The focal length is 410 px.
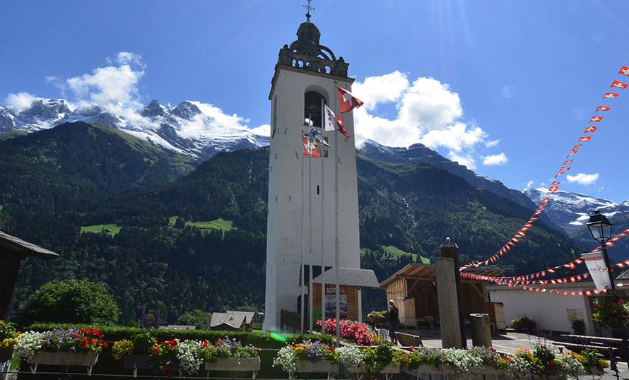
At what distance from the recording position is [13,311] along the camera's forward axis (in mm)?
16413

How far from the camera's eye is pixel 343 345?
17.5 meters

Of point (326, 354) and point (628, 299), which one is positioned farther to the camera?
point (628, 299)

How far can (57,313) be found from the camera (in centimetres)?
3153

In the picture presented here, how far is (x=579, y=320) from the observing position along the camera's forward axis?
27527mm

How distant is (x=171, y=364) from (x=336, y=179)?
12.2m

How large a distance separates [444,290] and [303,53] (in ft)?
121

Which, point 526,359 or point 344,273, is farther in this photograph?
point 344,273

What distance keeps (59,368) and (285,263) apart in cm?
2444

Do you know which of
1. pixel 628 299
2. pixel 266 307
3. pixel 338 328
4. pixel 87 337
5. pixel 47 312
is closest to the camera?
pixel 87 337

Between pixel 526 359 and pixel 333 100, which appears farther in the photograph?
pixel 333 100

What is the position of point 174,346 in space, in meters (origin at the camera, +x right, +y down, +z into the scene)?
(-3.33, 3.73, 10.03)

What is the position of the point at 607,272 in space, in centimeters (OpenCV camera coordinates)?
(827, 231, 1142)

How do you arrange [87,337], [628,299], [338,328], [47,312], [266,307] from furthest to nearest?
[266,307] > [47,312] > [628,299] > [338,328] > [87,337]

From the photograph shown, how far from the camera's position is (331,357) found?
1044 centimetres

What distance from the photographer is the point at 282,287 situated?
36.0m

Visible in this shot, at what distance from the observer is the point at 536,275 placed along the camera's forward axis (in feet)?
100

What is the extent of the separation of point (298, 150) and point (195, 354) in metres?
31.1

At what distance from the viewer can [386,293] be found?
34.8m

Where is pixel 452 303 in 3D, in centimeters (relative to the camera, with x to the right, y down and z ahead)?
(472, 385, 1398)

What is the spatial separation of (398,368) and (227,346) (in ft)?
14.4

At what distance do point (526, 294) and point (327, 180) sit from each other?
19.9 m

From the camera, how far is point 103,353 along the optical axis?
54.1 ft
